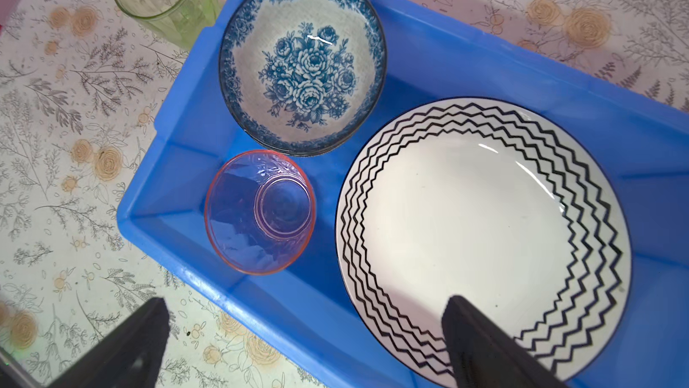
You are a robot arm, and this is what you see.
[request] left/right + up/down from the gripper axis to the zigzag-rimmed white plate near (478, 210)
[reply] right by 15.4 cm, then down by 6.8 cm
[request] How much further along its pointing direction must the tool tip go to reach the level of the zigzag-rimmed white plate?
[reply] ~13.9 cm
